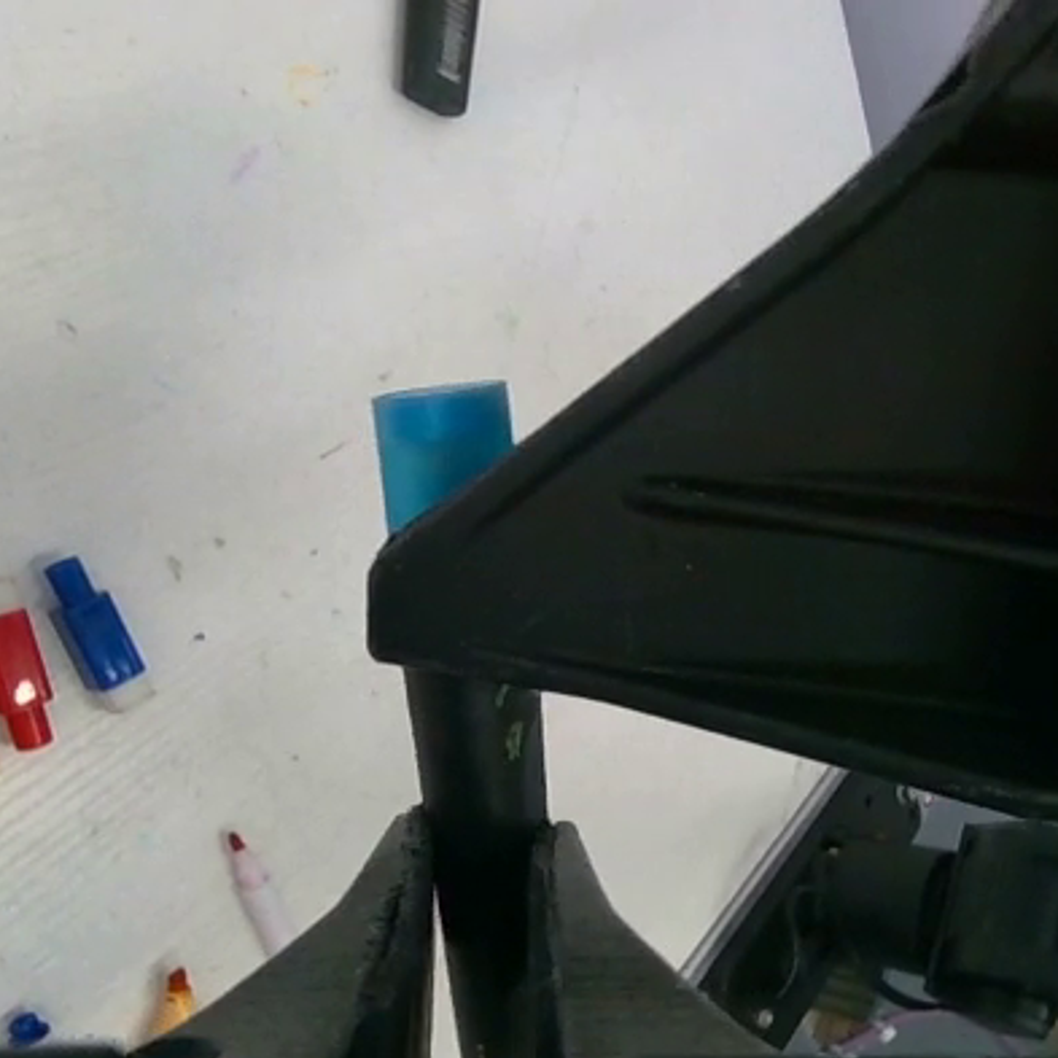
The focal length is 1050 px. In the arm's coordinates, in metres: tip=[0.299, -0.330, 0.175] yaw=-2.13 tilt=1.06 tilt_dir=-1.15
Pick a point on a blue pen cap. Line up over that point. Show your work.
Blue pen cap: at (90, 625)
Spot straight below the gripper: (51, 733)
Offset right in the image ≈ 0.005 m
Offset up in the image ≈ 0.027 m
Image right, in the arm's axes = (cos(yaw), sin(yaw)) = (cos(-2.13), sin(-2.13)) = (-0.531, -0.848)
Image up, in the arm's axes = (-sin(yaw), cos(yaw)) = (0.848, -0.531)
Move = offset right * image right + offset up * image up = 0.005 * (-0.531, -0.848) + 0.027 * (0.848, -0.531) = (0.020, -0.019) m
Goal = tip + move = (0.299, -0.330) + (0.020, -0.019) = (0.319, -0.349) m
Distance to move = sqrt(0.020^2 + (-0.019)^2) = 0.028 m
Lined up already (within 0.02 m)? 0.028 >= 0.02, so no
